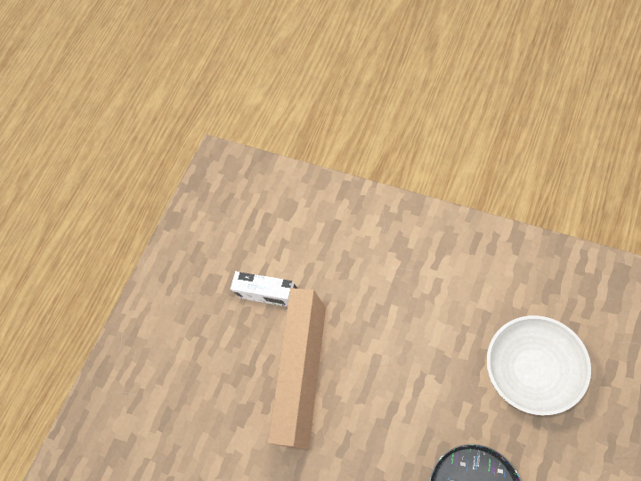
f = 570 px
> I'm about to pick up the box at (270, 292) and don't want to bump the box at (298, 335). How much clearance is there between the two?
1.6 cm
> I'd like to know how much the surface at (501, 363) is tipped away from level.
33 degrees
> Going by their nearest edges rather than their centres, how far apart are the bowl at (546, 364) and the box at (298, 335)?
27.3 cm
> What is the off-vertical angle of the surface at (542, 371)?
90 degrees
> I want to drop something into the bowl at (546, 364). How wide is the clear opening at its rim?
14.1 cm
